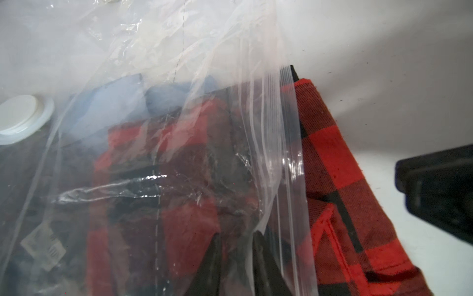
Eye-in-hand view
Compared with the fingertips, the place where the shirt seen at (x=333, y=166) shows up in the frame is higher.
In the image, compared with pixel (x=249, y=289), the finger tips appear higher.
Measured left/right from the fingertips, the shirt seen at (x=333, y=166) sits 3 in to the right.
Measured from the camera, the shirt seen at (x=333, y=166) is 5 in away.
